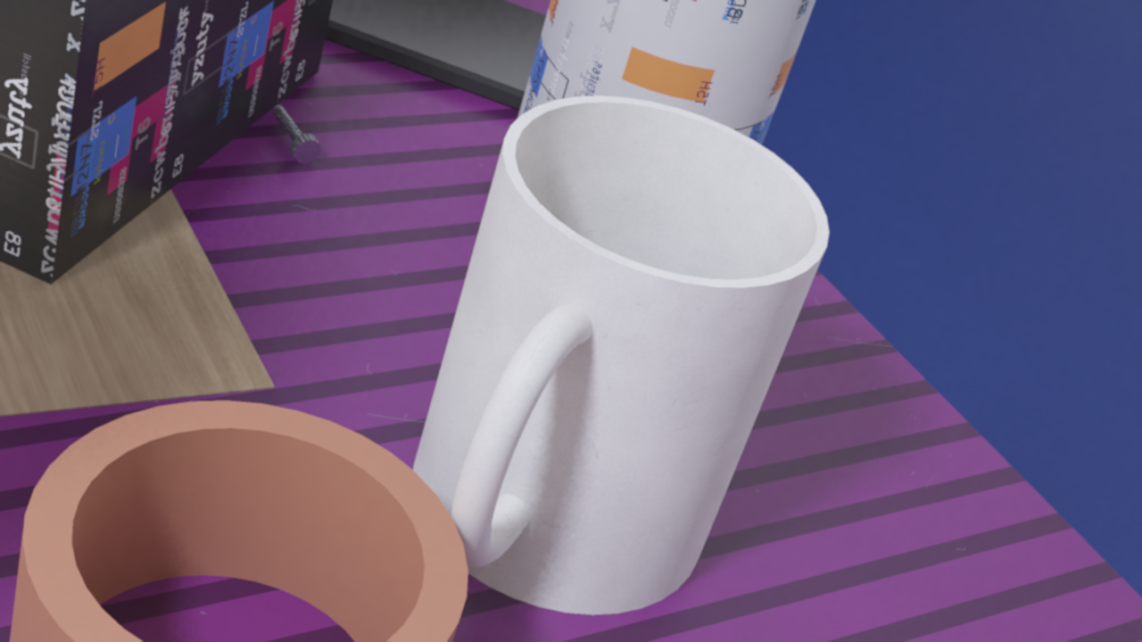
Quick check: width of the mug? Tell me briefly.

3.1 inches, roughly.

I want to know how far the mug is from the camera. Tell me briefly.

16.8 inches.

Check the length of the mug. Tell me briefly.

It's about 5.3 inches long.

Estimate the true distance between the mug at 623,343 and the bolt at 301,142. Tell me briefly.

It's about 8.6 inches.

